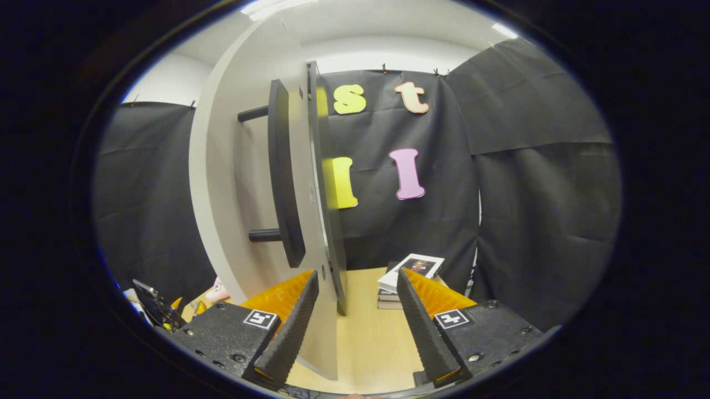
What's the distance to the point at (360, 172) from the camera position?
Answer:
36.5 in
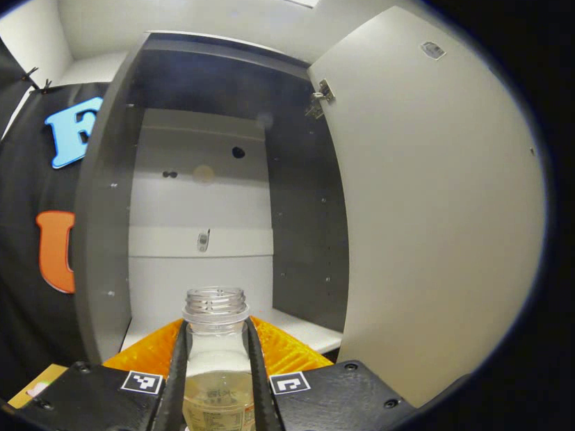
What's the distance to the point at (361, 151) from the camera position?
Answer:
12.5 in
